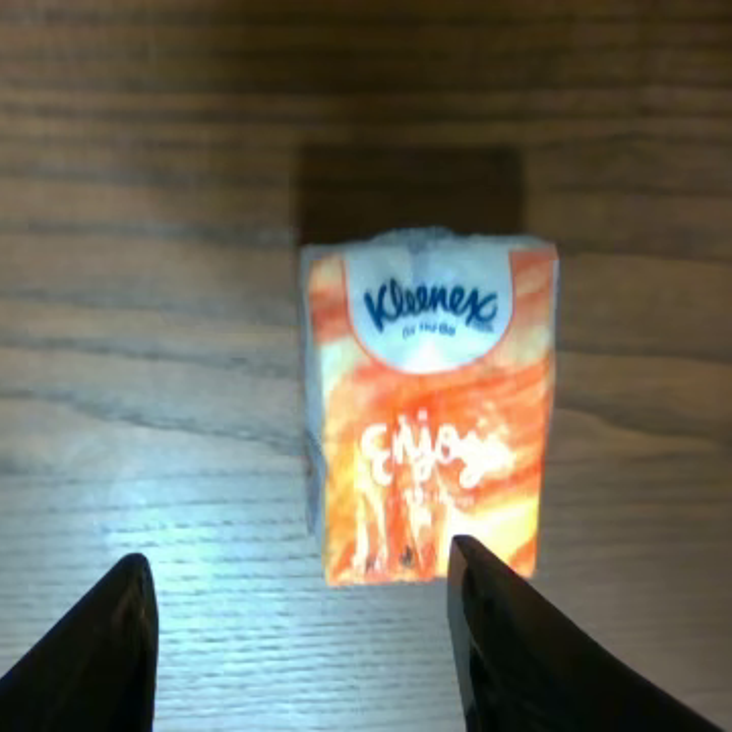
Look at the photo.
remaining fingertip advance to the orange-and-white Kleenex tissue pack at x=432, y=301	5.2cm
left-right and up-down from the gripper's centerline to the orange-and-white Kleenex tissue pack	right 2.9cm, then up 2.8cm
